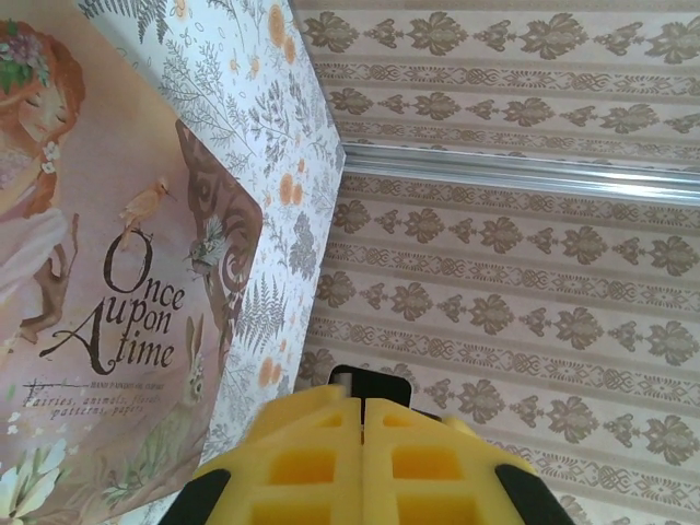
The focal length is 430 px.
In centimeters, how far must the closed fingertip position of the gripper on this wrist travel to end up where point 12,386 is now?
11.8

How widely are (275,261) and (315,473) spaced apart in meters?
0.475

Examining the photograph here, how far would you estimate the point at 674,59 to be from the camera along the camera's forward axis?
1.597 ft

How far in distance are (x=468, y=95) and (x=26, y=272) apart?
607mm

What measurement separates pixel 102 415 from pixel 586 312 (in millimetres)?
700

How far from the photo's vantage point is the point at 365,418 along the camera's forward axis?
0.080m

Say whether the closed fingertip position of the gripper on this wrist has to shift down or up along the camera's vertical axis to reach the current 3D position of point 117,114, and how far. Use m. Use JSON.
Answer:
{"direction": "up", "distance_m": 0.090}

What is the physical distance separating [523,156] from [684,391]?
1.435 ft

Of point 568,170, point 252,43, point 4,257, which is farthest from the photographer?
point 568,170

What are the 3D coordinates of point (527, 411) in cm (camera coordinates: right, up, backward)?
(27.0, -23.0, -65.6)

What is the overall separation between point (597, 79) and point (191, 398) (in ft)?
1.936

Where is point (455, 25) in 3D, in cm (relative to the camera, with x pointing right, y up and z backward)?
(12.1, 28.3, -50.4)

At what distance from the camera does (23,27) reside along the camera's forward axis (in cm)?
12.2

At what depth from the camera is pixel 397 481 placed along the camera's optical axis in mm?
61

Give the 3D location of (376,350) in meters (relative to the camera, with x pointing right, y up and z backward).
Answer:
(0.039, -0.148, -0.723)

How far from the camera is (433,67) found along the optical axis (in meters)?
0.576

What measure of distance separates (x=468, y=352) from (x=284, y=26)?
1.762ft

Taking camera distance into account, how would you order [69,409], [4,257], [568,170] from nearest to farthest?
1. [4,257]
2. [69,409]
3. [568,170]

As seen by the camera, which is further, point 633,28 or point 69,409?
point 633,28

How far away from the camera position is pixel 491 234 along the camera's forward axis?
74.7 centimetres

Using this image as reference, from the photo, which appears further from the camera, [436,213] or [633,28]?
[436,213]

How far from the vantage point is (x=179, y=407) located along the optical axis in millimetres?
225

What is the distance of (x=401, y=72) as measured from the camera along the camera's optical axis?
23.60 inches

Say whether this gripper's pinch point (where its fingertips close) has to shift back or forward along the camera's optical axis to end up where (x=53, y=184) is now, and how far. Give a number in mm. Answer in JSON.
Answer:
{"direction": "forward", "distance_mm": 44}

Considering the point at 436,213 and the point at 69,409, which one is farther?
the point at 436,213

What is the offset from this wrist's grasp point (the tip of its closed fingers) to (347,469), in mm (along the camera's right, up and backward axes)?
(-3, 3, 30)

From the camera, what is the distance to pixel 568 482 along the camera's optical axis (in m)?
0.620
